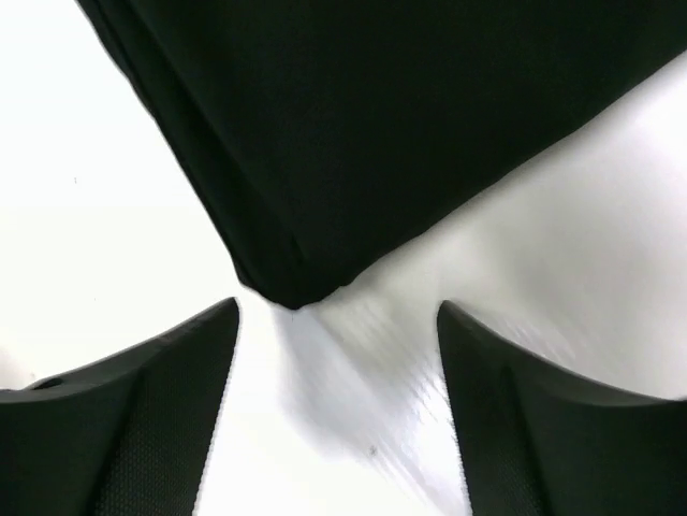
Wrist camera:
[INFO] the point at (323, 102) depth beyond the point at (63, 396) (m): 0.073
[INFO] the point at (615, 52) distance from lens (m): 0.114
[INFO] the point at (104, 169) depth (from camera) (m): 0.177
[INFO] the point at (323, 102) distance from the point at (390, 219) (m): 0.045
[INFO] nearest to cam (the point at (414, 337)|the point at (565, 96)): point at (565, 96)
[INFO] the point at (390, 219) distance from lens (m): 0.145
